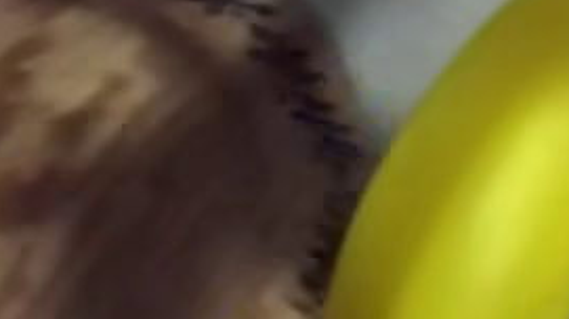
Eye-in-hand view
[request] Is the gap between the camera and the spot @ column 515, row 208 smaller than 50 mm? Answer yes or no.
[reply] No.
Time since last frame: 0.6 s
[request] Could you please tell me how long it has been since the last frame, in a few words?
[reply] 0.6 seconds
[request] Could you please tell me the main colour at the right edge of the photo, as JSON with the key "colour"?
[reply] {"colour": "yellow"}
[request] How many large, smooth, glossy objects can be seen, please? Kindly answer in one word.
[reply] One
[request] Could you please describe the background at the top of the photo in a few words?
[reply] Plain, pale grey and blurry
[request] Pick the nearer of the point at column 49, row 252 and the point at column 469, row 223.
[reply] point at column 469, row 223
